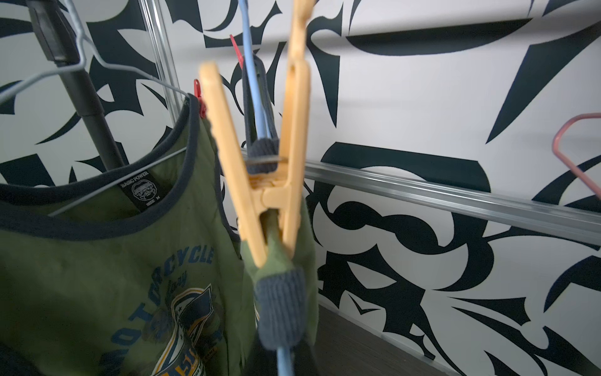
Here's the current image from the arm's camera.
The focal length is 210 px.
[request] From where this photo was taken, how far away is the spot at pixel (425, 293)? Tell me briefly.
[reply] In this image, the depth of the spot at pixel (425, 293) is roughly 465mm.
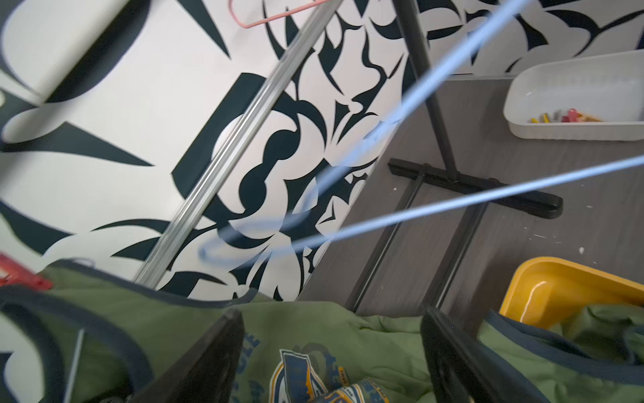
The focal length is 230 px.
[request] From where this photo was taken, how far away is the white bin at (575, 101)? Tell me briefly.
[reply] In this image, the depth of the white bin at (575, 101) is roughly 508mm.
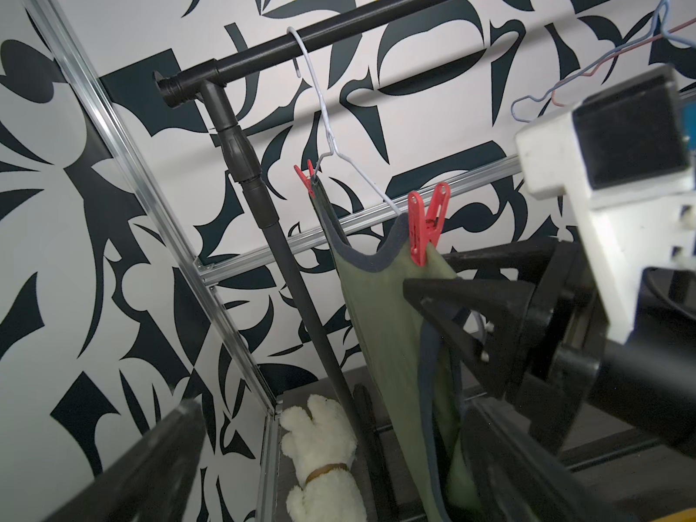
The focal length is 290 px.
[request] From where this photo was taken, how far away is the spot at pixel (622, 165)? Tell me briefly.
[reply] In this image, the depth of the spot at pixel (622, 165) is roughly 111mm.
